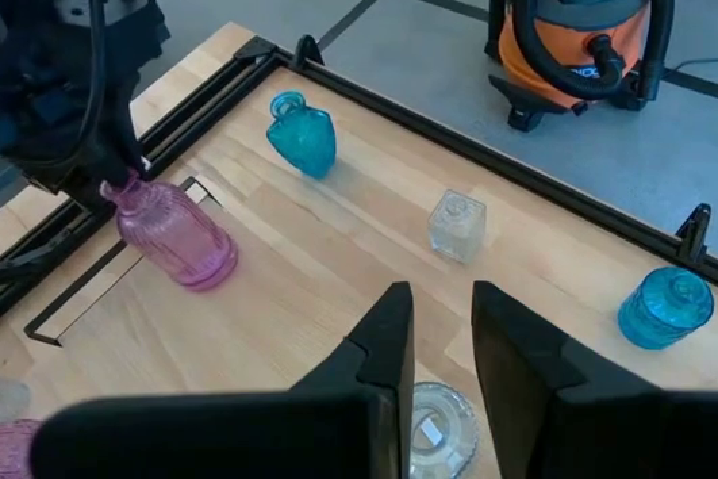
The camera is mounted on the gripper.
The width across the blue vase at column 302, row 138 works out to 4.2 inches.
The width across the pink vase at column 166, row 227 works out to 2.3 inches.
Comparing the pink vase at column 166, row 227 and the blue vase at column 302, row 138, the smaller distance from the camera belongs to the pink vase.
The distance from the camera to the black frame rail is 30.9 inches.
